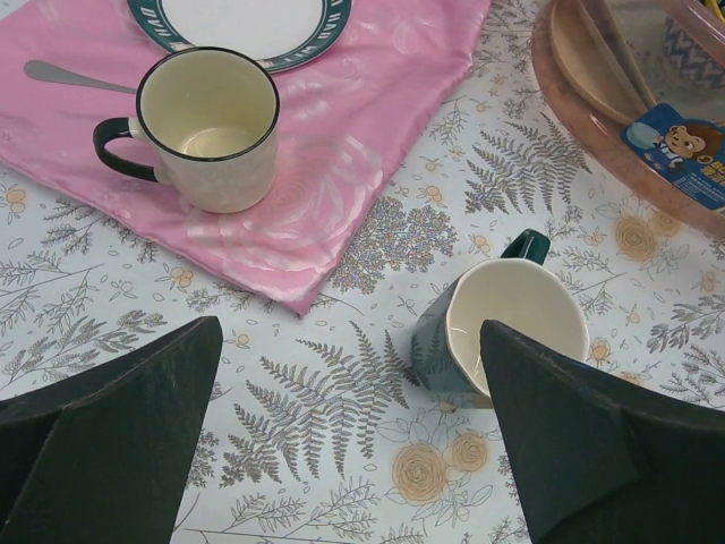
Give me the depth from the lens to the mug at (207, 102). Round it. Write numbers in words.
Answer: Thirty-three centimetres.
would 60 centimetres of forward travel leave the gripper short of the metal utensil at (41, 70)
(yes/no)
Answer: No.
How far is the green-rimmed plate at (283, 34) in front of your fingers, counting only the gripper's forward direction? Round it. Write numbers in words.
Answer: Thirty-five centimetres.
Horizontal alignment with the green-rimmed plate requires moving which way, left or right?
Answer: Left.
